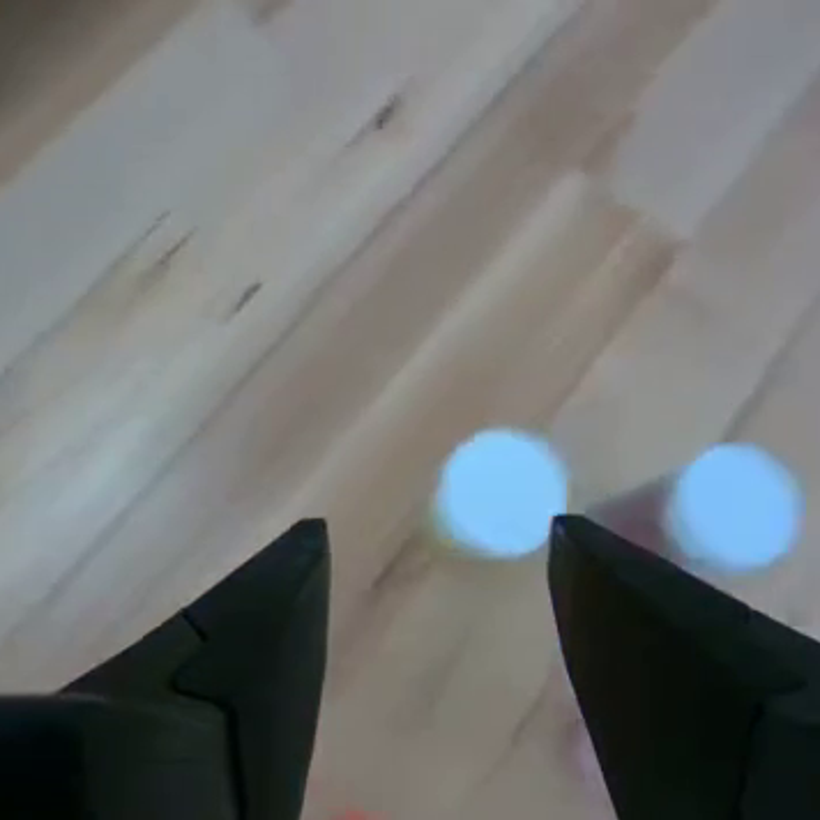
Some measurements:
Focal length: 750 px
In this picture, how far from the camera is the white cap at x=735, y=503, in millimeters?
roughly 156mm

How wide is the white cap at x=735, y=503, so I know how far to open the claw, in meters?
roughly 0.028m

